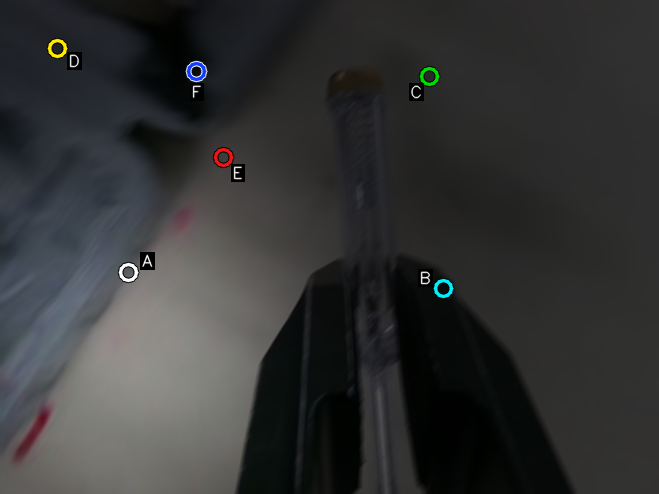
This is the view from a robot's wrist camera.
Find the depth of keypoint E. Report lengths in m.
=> 0.129 metres
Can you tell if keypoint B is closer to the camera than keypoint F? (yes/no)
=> yes
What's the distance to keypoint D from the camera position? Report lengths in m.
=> 0.119 metres
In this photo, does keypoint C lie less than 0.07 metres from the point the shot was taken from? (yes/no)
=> no
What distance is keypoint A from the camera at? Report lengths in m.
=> 0.127 metres
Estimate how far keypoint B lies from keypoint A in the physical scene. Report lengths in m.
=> 0.099 metres
